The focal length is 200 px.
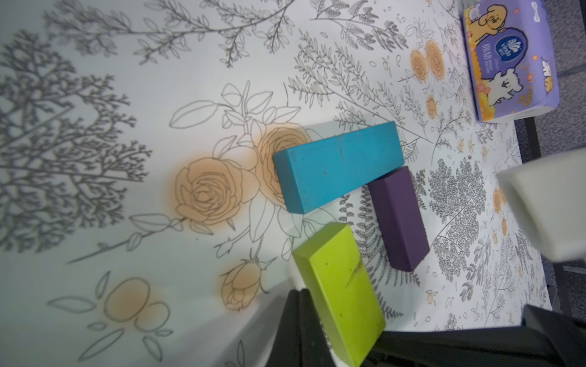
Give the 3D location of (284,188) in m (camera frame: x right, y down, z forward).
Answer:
(-0.005, 0.003, 0.100)

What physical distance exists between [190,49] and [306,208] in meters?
0.080

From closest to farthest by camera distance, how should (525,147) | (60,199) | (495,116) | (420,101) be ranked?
(60,199) < (420,101) < (495,116) < (525,147)

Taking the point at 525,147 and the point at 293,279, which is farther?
the point at 525,147

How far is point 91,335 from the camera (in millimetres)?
63

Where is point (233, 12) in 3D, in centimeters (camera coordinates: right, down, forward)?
(-2.9, -7.6, 9.8)

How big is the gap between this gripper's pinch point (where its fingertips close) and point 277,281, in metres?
0.011

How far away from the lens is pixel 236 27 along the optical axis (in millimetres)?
98

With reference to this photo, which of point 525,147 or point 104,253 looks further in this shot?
point 525,147

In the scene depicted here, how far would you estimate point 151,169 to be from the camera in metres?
0.075

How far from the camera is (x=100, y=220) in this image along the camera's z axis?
0.066 meters

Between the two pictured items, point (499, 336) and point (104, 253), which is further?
point (499, 336)

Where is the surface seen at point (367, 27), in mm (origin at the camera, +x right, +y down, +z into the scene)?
(54, -109, 155)

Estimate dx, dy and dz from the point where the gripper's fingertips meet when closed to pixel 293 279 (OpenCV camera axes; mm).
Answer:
(-1, -5, 7)

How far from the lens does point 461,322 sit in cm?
19.3

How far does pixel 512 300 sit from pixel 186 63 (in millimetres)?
434

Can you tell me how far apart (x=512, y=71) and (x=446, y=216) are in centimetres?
18.5

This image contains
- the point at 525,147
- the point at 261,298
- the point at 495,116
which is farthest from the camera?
the point at 525,147

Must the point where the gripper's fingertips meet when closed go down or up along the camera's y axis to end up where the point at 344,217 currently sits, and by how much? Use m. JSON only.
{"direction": "up", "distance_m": 0.031}

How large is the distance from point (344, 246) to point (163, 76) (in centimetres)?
10.4

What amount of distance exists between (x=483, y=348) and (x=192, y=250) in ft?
0.438

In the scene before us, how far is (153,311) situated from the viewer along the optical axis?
0.234 ft

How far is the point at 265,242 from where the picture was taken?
9.6 centimetres

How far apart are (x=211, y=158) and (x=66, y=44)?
0.054 meters

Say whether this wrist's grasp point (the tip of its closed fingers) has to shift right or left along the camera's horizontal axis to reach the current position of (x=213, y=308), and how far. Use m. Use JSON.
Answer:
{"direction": "left", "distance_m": 0.033}

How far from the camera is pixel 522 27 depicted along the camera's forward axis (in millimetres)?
224

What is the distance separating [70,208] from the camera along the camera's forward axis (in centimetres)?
6.3
